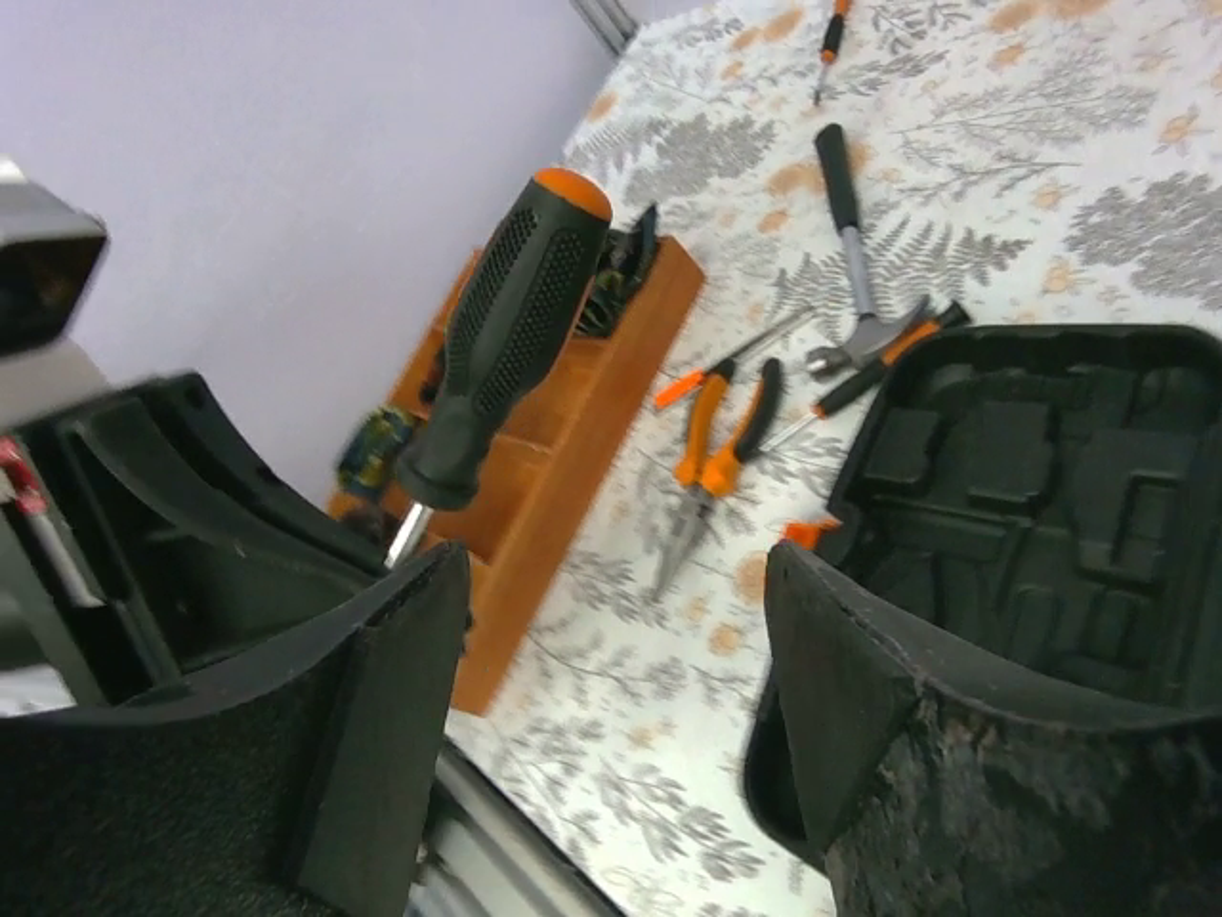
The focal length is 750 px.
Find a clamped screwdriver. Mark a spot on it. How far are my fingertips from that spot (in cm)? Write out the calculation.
Where the fingertips would meet: at (614, 560), depth ≈ 14.9 cm
Clamped screwdriver: at (524, 295), depth ≈ 18.2 cm
Forward = object depth - fingertip depth = 18.2 - 14.9 = 3.3 cm
Right of the fingertips ≈ -2.2 cm
Down from the fingertips ≈ -6.0 cm
Total distance = sqrt(forward^2 + right^2 + down^2) = sqrt(3.3^2 + (-2.2)^2 + (-6.0)^2) = 7.2 cm
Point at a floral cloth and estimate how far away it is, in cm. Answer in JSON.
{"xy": [1037, 138], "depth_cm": 42.5}
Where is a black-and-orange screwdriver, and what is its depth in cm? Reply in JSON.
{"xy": [829, 52], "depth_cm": 57.5}
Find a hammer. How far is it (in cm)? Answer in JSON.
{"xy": [871, 335], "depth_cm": 41.5}
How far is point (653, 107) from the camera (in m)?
0.718
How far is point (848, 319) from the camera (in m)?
0.450
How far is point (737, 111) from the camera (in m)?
0.627
